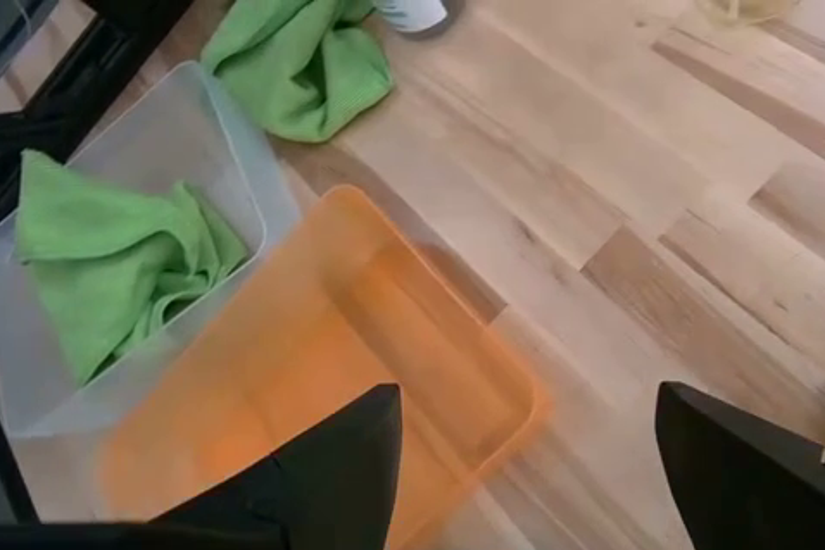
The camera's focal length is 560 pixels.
Q: Estimate the straight-line distance from the gripper tips to the orange basket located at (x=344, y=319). Report lengths in inches.
A: 12.1
Q: Is the green towel located at (x=130, y=252) inside 6.3 inches of the manipulator's finger tips? Answer yes or no.
A: no
